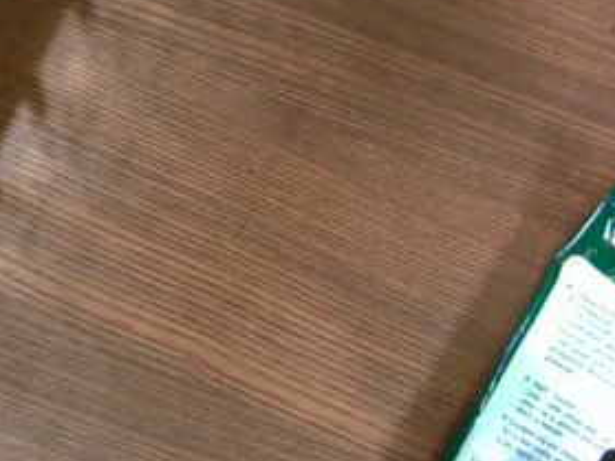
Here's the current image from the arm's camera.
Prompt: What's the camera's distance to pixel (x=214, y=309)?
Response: 25.2 centimetres

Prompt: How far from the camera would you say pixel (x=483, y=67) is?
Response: 26.9 centimetres

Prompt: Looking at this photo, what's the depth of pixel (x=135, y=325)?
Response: 24.7 centimetres

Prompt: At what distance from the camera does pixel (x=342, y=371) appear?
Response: 26.0 centimetres

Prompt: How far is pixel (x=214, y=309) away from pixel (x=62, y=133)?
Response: 8.2 centimetres

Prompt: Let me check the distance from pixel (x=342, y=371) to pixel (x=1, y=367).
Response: 12.1 centimetres

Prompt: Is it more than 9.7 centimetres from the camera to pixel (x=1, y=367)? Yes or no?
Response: Yes

